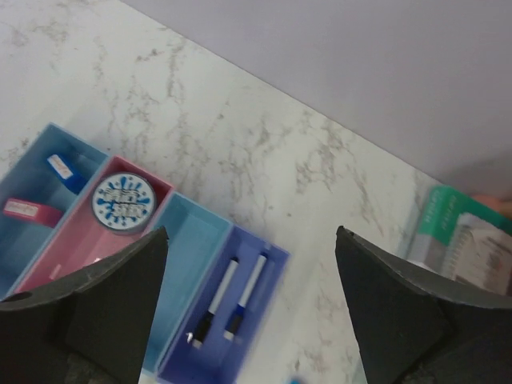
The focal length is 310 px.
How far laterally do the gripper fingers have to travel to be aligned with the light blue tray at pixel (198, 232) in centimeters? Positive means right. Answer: -7
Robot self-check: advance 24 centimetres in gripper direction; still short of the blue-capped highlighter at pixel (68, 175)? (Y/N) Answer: N
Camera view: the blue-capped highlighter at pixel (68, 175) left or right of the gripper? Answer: left
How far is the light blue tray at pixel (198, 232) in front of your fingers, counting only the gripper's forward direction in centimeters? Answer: 14
